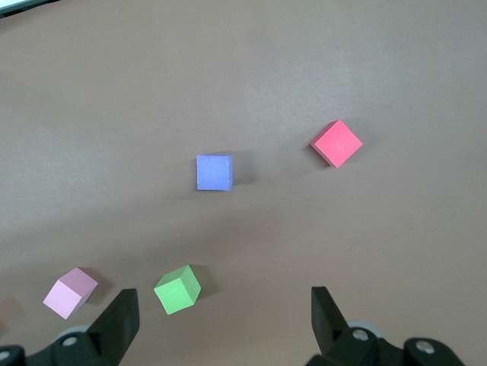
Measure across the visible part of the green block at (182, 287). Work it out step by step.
True size: about 8.3 cm
Edge pixels: (160, 299), (197, 280)
Apparent size = sqrt((197 - 160)^2 + (299 - 280)^2) = 42 px
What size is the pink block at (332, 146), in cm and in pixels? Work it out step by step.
True size: about 6.4 cm
Edge pixels: (323, 157), (349, 130)
Apparent size = sqrt((349 - 323)^2 + (157 - 130)^2) = 37 px
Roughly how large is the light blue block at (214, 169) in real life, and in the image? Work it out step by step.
True size: about 6.4 cm
Edge pixels: (214, 155), (214, 190)
Apparent size = 190 - 155 = 35 px
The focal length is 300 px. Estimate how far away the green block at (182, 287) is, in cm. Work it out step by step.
Depth = focal length * true size / apparent size = 300 * 8.3 / 42 = 59.3 cm
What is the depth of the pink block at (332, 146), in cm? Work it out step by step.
Depth = focal length * true size / apparent size = 300 * 6.4 / 37 = 51.9 cm
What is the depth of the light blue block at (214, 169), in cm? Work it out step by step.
Depth = focal length * true size / apparent size = 300 * 6.4 / 35 = 54.9 cm
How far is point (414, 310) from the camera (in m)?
0.597
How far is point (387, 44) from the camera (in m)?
0.527
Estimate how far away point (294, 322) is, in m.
0.620
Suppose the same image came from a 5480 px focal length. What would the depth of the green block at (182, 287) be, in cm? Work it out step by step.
Depth = focal length * true size / apparent size = 5480 * 8.3 / 42 = 1083.0 cm
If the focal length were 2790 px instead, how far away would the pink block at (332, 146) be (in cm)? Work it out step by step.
Depth = focal length * true size / apparent size = 2790 * 6.4 / 37 = 482.6 cm
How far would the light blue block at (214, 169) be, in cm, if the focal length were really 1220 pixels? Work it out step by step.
Depth = focal length * true size / apparent size = 1220 * 6.4 / 35 = 223.1 cm
